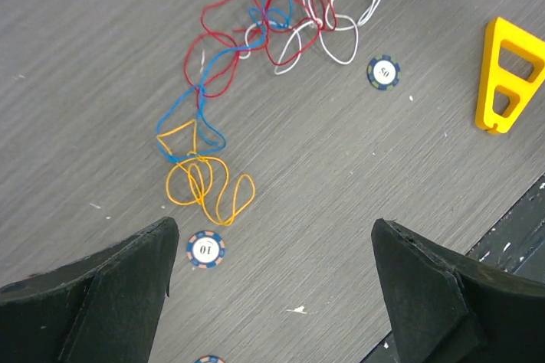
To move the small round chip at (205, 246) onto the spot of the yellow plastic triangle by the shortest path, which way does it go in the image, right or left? right
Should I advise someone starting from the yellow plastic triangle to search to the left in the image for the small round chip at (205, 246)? yes
